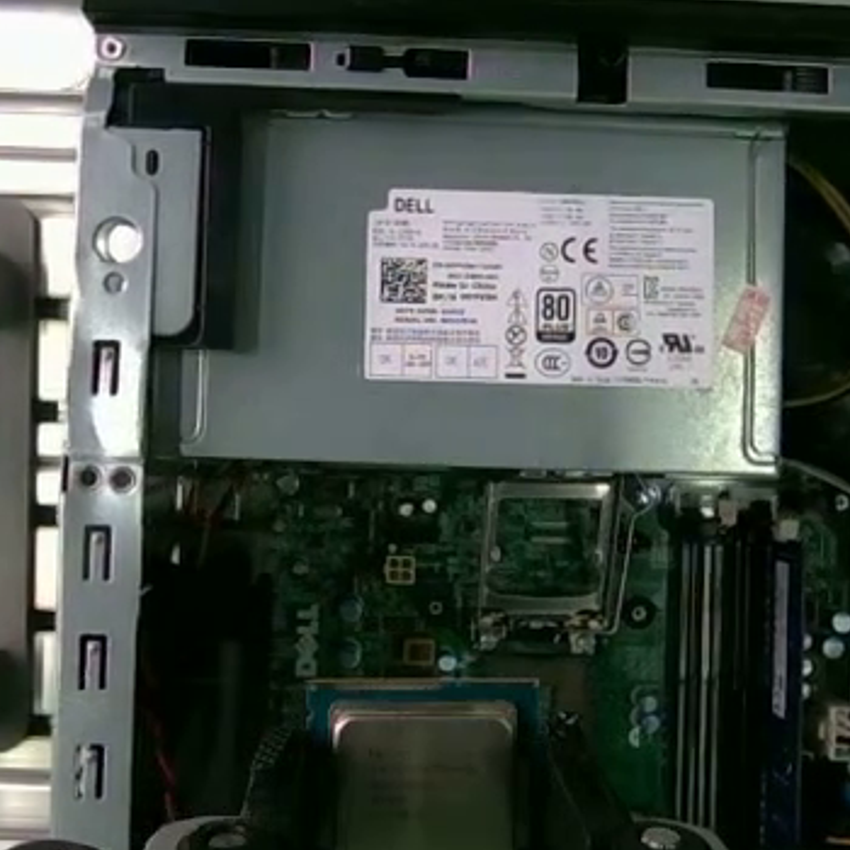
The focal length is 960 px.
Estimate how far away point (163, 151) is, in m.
0.200
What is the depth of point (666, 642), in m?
0.353
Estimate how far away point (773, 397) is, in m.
0.214
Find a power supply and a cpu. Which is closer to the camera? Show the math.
Power supply: at (491, 307), depth ≈ 21.3 cm
Cpu: at (426, 795), depth ≈ 15.0 cm
Compare the depths: 15.0 < 21.3
Closer: cpu
